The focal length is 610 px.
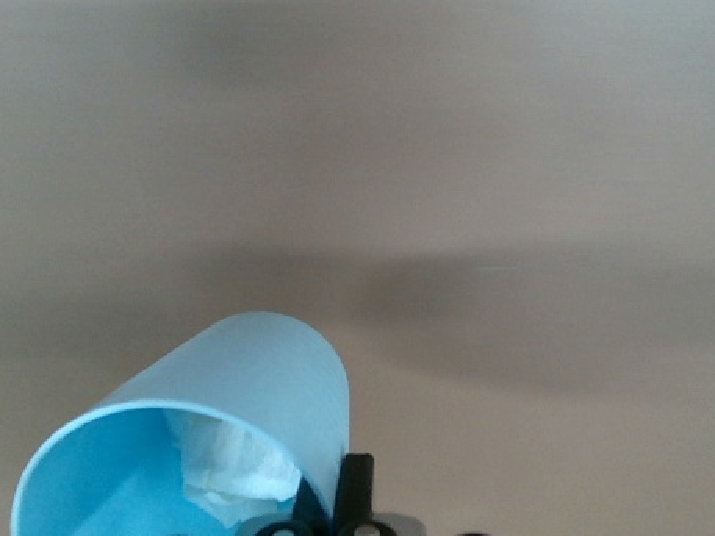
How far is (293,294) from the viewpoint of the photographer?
276 mm

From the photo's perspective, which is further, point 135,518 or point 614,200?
point 614,200

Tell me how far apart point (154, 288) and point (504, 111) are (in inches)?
6.93

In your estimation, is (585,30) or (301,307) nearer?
(585,30)

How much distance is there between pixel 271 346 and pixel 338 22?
12.3 cm

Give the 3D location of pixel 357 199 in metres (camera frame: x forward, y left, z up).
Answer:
(0.252, 0.000, 0.029)

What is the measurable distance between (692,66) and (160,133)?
207 millimetres

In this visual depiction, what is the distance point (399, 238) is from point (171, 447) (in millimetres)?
120

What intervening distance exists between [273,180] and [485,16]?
0.10m

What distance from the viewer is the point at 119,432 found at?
0.598 feet

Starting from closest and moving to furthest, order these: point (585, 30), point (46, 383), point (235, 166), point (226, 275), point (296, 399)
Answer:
point (296, 399), point (585, 30), point (235, 166), point (226, 275), point (46, 383)

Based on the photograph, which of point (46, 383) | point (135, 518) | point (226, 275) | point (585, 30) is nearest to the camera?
point (135, 518)

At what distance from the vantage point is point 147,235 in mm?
275

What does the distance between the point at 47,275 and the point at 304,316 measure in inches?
4.91

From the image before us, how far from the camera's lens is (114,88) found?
0.25 m

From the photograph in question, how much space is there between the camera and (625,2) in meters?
0.20

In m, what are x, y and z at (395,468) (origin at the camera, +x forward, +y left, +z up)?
(0.312, -0.020, -0.103)

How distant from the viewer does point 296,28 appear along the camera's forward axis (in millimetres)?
226

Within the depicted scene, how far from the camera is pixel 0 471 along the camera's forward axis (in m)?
0.36

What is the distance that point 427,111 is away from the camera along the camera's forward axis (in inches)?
9.14

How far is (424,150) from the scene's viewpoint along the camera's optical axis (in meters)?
0.24

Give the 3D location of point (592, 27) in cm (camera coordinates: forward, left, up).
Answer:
(21.0, -8.3, 8.6)
